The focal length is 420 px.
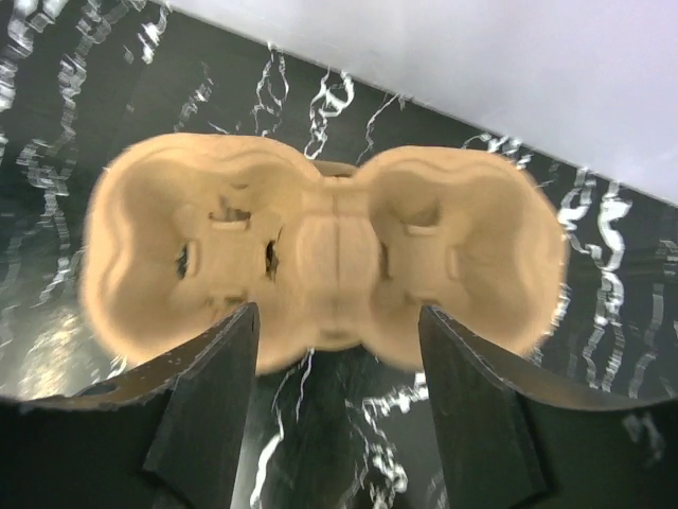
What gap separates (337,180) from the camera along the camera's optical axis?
194mm

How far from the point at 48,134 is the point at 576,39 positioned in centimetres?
32.4

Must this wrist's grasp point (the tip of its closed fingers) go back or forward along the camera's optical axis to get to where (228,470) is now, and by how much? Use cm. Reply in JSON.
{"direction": "back", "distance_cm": 3.9}

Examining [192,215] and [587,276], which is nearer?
[192,215]

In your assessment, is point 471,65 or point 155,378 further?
point 471,65

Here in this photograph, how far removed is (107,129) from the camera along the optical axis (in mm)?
277

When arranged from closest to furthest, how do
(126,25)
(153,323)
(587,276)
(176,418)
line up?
1. (176,418)
2. (153,323)
3. (126,25)
4. (587,276)

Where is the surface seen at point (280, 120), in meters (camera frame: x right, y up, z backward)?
(-0.046, 0.100, -0.300)

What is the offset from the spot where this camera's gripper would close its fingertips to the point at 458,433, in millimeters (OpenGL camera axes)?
(30, -24, 47)

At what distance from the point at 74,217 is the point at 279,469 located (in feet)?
0.714

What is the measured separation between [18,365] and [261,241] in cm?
18.1

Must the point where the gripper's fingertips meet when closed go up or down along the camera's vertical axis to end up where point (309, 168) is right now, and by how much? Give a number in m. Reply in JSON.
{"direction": "up", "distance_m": 0.062}

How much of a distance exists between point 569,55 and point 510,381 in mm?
226

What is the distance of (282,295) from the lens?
0.669ft

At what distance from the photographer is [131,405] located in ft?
0.203

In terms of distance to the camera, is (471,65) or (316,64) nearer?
(471,65)

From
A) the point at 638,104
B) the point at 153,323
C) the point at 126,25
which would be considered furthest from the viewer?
the point at 126,25

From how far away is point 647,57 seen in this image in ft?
0.708

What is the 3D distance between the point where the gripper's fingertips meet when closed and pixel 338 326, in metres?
0.032

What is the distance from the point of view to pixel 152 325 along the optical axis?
0.178m

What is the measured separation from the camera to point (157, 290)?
195 mm

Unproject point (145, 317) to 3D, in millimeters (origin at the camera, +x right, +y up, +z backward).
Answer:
(-86, -25, -179)

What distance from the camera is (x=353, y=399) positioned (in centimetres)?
29.9

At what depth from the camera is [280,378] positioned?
290 millimetres

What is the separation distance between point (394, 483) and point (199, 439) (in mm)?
256

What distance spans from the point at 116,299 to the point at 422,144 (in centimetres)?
24.0

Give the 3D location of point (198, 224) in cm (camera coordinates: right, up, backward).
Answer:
(-7.7, 1.9, -22.1)
